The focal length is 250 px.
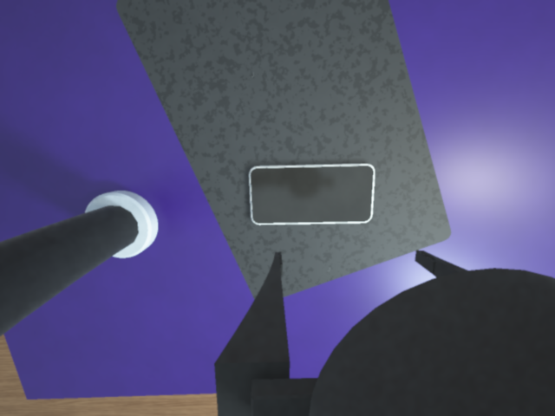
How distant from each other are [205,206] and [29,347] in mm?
375

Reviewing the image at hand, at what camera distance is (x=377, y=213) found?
33.8 centimetres

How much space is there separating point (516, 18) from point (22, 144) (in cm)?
61.9

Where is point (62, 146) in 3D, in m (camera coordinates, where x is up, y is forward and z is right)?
(0.081, 0.327, -0.281)

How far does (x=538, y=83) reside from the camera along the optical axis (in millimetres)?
299

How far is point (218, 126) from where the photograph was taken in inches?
12.49

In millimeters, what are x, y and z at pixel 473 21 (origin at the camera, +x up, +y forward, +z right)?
(213, 286, 223)

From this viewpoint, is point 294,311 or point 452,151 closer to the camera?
point 452,151

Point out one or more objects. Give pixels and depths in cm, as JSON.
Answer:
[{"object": "phone", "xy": [311, 193], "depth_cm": 32.6}]

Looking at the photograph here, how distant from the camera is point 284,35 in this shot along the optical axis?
293 millimetres

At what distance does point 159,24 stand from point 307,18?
6.81 inches

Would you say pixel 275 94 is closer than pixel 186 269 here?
Yes

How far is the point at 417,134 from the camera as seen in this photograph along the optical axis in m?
0.31

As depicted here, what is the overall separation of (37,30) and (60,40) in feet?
0.09

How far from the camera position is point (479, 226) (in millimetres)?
339

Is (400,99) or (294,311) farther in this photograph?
(294,311)

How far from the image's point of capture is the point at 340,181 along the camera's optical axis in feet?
1.05

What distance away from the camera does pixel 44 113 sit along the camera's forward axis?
0.32m
